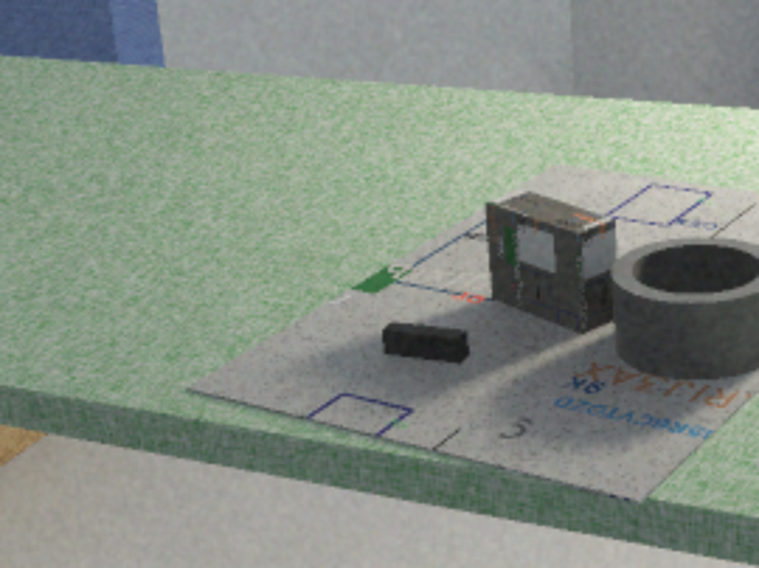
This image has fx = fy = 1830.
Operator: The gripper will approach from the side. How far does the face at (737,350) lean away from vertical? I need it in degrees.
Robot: 0
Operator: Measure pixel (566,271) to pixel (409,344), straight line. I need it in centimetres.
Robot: 10.5
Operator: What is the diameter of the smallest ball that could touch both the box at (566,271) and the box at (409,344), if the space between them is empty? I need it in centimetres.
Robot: 6.4
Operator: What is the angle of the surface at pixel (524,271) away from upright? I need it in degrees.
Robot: 0
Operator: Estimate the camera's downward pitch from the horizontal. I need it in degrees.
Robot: 22
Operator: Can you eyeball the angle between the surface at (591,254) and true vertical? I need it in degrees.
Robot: 1
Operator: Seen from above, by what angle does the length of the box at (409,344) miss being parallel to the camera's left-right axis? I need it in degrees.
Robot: 27
